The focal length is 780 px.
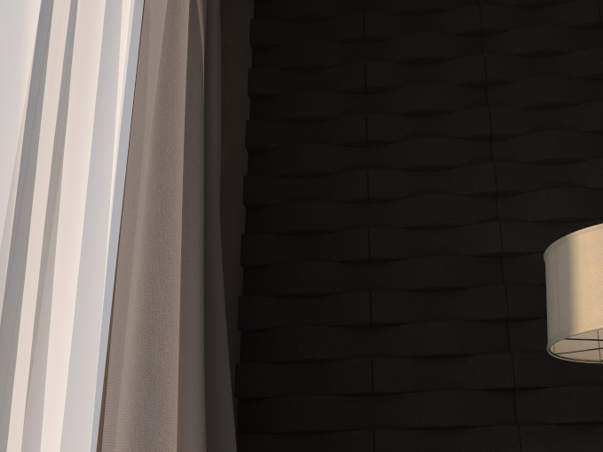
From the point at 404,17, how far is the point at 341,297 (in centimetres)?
102

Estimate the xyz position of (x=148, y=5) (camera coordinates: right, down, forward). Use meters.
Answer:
(-0.31, -0.46, 1.63)

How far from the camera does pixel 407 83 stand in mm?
2582

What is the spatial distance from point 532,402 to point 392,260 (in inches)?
22.9

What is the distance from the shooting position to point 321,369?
2.30 m

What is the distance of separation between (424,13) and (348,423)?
1.40m

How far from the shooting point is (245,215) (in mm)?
2571

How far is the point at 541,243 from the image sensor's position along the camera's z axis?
2312mm

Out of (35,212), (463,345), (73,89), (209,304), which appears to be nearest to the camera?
(35,212)

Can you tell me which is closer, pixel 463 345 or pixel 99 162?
pixel 99 162

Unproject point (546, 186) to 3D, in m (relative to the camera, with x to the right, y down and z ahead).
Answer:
(0.77, -0.12, 2.38)

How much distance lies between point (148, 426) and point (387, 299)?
3.25ft

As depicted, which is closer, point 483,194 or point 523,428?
point 523,428

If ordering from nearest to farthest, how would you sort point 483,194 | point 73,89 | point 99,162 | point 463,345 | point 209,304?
point 73,89 → point 99,162 → point 209,304 → point 463,345 → point 483,194

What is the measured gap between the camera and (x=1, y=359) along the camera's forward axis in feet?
3.06

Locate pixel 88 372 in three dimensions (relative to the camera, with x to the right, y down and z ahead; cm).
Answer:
(-34, 24, 131)

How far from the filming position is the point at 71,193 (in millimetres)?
1162

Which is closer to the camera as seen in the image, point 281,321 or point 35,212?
point 35,212

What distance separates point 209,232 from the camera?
2.16 metres

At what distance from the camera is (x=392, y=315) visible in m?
2.30

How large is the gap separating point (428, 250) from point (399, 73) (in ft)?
2.07

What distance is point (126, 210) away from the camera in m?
1.49

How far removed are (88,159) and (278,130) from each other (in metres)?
1.42
